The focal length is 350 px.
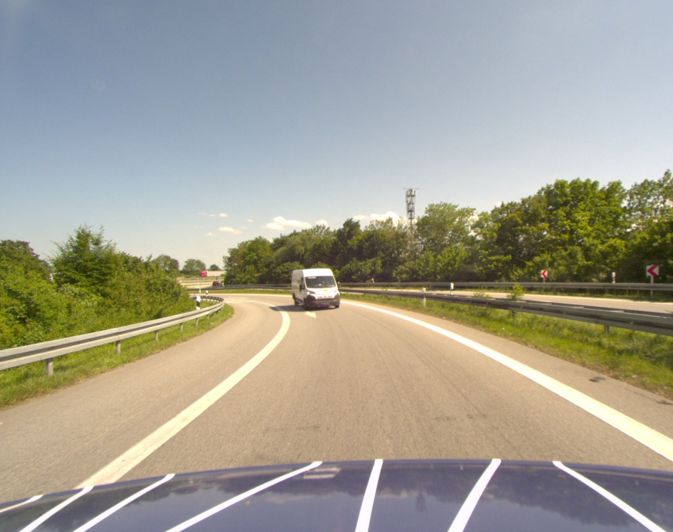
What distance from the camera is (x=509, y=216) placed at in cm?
3213

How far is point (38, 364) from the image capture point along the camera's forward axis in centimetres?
675

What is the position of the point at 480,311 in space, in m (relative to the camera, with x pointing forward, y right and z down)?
(12.83, 5.68, 1.78)

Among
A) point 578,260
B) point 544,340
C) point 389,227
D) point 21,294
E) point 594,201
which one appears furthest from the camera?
point 389,227

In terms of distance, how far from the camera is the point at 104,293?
54.0 feet

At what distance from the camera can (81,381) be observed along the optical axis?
284 inches

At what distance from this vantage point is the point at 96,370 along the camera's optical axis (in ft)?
25.9

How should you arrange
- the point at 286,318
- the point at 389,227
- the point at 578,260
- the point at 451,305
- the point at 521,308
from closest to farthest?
the point at 521,308
the point at 451,305
the point at 286,318
the point at 578,260
the point at 389,227

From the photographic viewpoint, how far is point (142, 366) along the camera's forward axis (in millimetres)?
8654

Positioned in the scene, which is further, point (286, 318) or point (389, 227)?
point (389, 227)

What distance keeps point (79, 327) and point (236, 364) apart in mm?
7628

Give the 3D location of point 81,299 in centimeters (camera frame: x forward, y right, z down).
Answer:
(1521, -995, 141)

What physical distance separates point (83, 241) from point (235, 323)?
6.91 meters

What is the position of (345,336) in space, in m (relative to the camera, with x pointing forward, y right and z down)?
(10.72, 0.36, 2.19)

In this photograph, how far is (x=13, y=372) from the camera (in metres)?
6.27

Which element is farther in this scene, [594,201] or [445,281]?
[445,281]

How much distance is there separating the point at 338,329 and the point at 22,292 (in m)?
9.80

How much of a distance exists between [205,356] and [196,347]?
175 cm

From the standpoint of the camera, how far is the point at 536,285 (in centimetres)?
2274

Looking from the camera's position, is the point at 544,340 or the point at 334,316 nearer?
the point at 544,340

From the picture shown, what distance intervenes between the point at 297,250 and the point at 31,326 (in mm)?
60805

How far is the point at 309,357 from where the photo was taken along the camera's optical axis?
8056mm

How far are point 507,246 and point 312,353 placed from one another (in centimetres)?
3015
